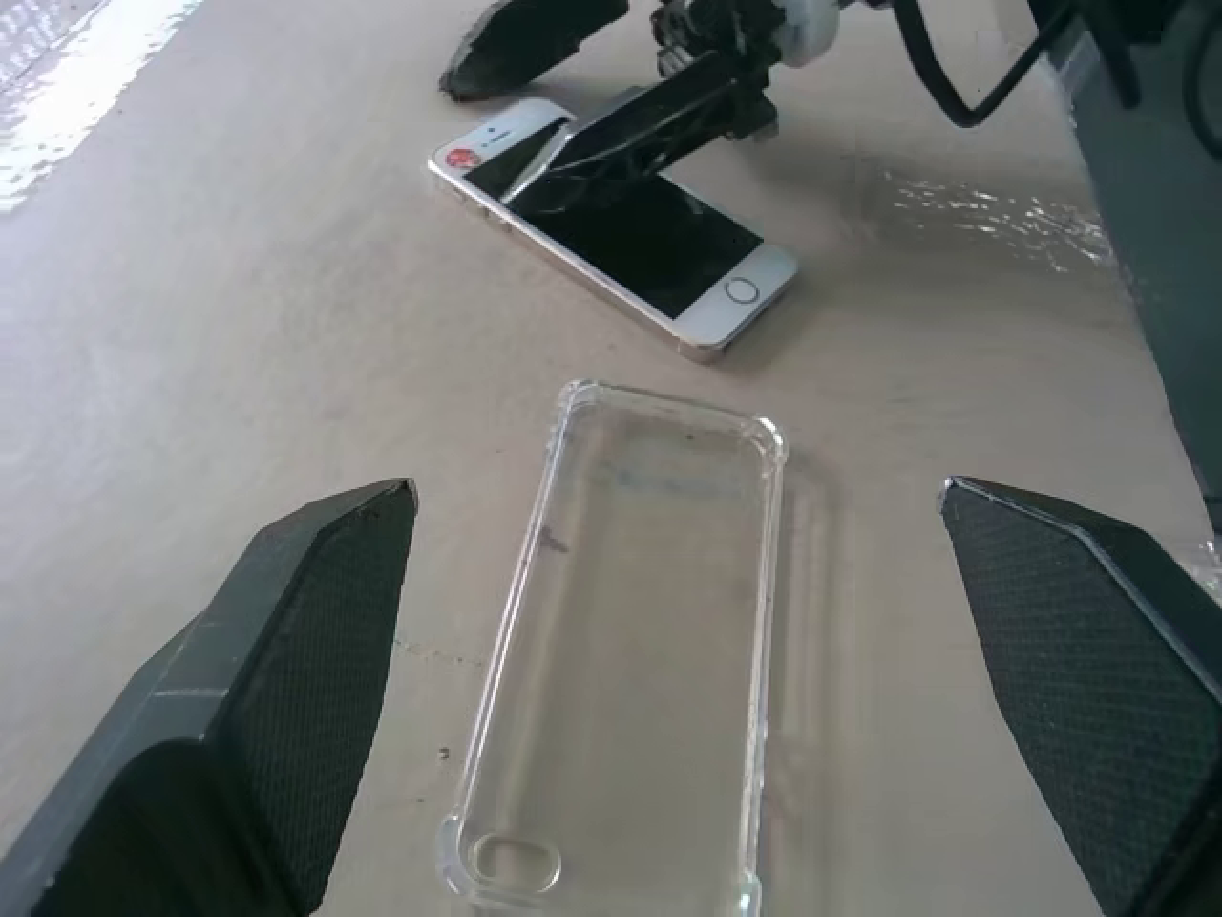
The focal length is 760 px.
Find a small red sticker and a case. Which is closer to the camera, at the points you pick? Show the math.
Small red sticker: at (461, 157), depth ≈ 26.4 cm
Case: at (613, 778), depth ≈ 15.7 cm
Comparison: 15.7 < 26.4
Closer to the camera: case
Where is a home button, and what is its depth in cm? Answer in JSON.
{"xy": [739, 287], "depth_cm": 23.8}
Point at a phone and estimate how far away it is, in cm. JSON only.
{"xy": [659, 253], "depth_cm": 24.1}
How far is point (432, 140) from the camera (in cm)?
27.4
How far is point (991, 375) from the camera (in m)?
0.236
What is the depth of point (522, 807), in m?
0.152
